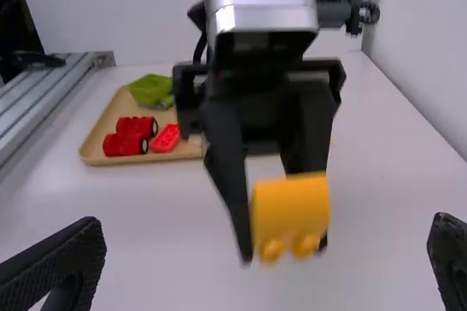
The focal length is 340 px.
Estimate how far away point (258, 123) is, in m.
0.20
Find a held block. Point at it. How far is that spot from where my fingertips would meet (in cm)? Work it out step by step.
Where the fingertips would meet: pixel (265, 233), depth ≈ 9.5 cm
Held block: pixel (289, 212), depth ≈ 14.1 cm
Ahead = object depth - fingertip depth = 14.1 - 9.5 = 4.6 cm
Right of the fingertips ≈ 1.1 cm
Down from the fingertips ≈ 0.8 cm
Distance = sqrt(ahead^2 + right^2 + down^2) = sqrt(4.6^2 + 1.1^2 + 0.8^2) = 4.8 cm
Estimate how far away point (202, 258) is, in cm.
35.9
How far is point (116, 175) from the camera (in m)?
0.48
